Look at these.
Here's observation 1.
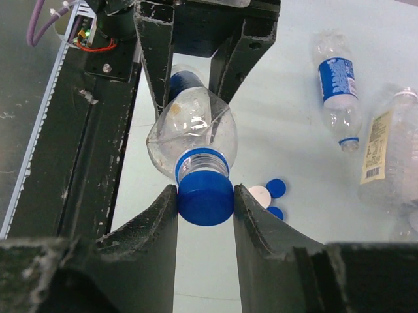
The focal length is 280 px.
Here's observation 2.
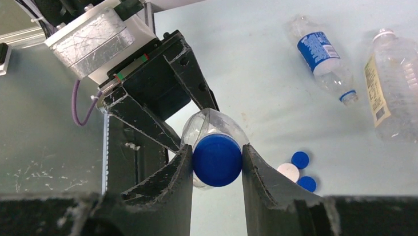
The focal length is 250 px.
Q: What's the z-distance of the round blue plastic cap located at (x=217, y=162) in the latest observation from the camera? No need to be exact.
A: About 13 centimetres
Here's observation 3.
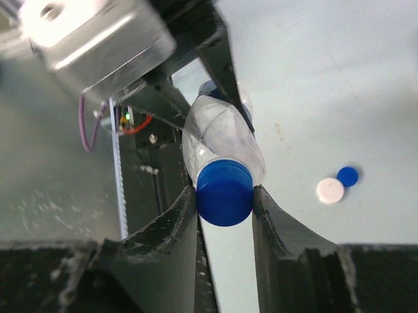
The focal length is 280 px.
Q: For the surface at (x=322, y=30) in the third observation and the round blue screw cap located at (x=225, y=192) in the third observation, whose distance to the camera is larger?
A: The surface at (x=322, y=30) in the third observation
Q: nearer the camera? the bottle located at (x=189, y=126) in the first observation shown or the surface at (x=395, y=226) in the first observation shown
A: The bottle located at (x=189, y=126) in the first observation shown
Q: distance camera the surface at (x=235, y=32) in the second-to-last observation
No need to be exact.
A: About 62 centimetres
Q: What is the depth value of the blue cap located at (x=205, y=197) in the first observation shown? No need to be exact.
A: About 13 centimetres
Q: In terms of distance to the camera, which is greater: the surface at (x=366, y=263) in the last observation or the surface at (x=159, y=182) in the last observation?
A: The surface at (x=159, y=182) in the last observation
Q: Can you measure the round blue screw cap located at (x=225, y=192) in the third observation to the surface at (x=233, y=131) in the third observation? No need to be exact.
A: About 5 centimetres
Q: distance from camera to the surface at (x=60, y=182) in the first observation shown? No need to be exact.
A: About 39 centimetres
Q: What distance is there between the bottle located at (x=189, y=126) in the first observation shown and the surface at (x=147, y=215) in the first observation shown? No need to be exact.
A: About 9 centimetres
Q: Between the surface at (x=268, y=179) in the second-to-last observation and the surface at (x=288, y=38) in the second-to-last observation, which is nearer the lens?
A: The surface at (x=268, y=179) in the second-to-last observation
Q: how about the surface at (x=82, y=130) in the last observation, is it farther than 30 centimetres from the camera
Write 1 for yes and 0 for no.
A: 1
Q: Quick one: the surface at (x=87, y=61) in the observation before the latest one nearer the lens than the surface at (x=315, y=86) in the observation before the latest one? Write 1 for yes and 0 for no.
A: 1
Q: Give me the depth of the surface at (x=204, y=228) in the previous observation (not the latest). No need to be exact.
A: About 42 centimetres
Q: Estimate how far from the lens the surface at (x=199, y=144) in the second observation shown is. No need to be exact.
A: About 14 centimetres
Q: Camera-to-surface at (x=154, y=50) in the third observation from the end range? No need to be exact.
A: About 17 centimetres
